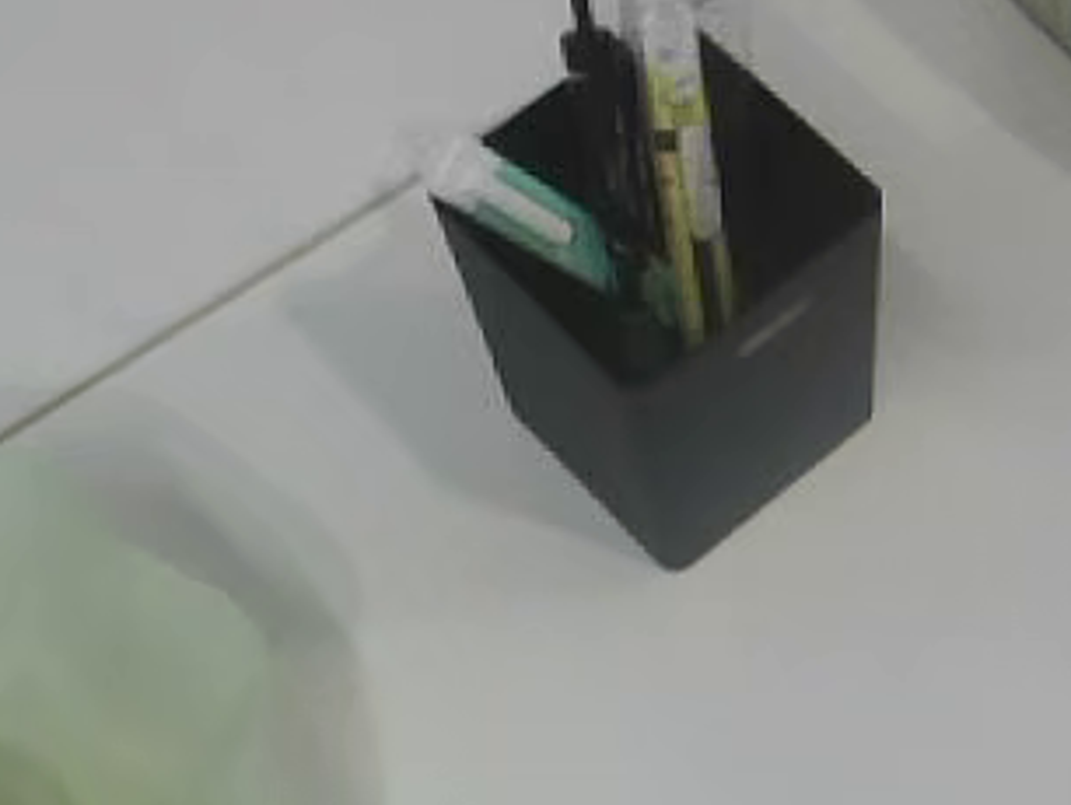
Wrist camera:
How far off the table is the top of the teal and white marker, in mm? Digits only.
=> 106
